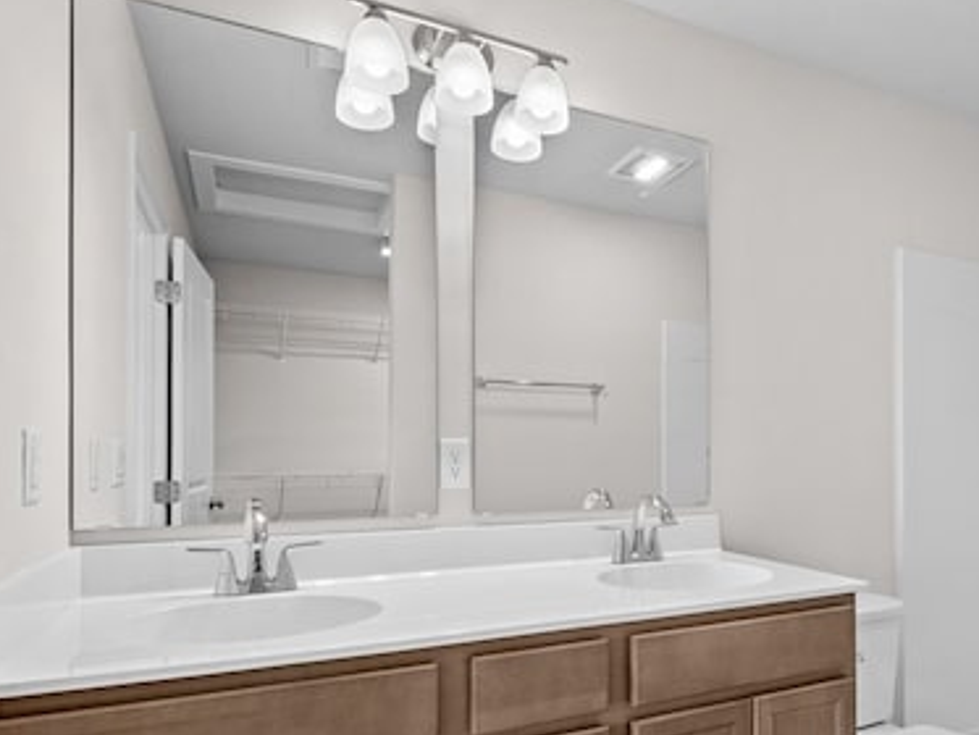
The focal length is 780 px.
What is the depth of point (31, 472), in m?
1.19
